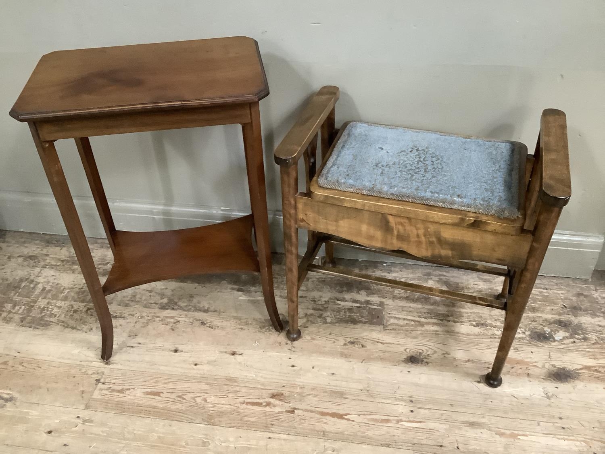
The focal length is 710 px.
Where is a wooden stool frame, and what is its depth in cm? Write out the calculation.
Position in the image: (420, 224)
Edge pixels: (282, 199), (548, 241)
Size in the image = √((548 - 282)² + (241 - 199)²) = 269 px
Physical size ≈ 59.6 cm
Distance from the camera = focal length · physical size / size in the image = 710 · 59.6 / 269 = 157.3 cm
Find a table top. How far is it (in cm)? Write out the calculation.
Position in the image: (142, 78)
Edge pixels: (22, 91), (262, 65)
Size in the image = √((262 - 22)² + (91 - 65)²) = 241 px
Physical size ≈ 51.7 cm
Distance from the camera = focal length · physical size / size in the image = 710 · 51.7 / 241 = 152.3 cm
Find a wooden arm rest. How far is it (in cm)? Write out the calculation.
Position in the image: (554, 158)
Edge pixels: (551, 109), (556, 206)
Size in the image = √((556 - 551)² + (206 - 109)²) = 97 px
Physical size ≈ 20.1 cm
Distance from the camera = focal length · physical size / size in the image = 710 · 20.1 / 97 = 147.1 cm
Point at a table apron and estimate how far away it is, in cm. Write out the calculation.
Position in the image: (144, 121)
Edge pixels: (38, 130), (249, 112)
Size in the image = √((249 - 38)² + (130 - 112)²) = 212 px
Physical size ≈ 44.0 cm
Distance from the camera = focal length · physical size / size in the image = 710 · 44.0 / 212 = 147.4 cm
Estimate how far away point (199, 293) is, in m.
2.051
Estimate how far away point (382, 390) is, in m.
1.749
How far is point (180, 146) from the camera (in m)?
2.022
